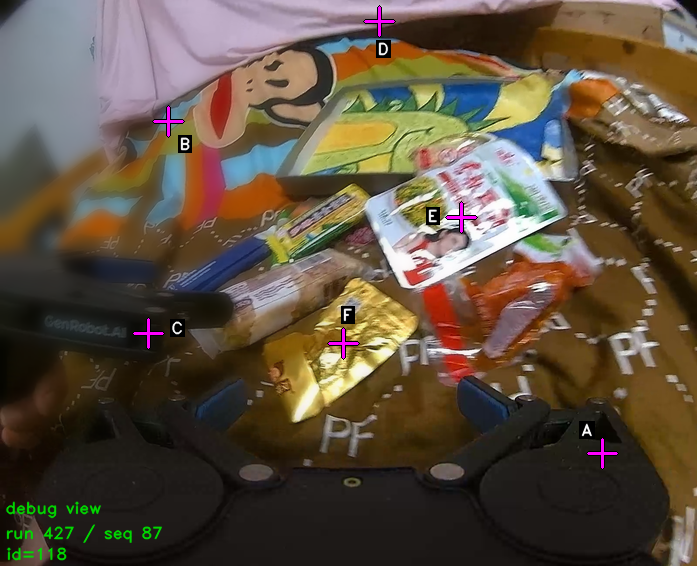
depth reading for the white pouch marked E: 10 inches
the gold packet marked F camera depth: 8 inches
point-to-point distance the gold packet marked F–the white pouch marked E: 5 inches
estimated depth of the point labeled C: 4 inches
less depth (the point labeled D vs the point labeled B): The point labeled D
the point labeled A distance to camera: 2 inches
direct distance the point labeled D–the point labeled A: 30 inches
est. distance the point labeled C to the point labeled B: 30 inches
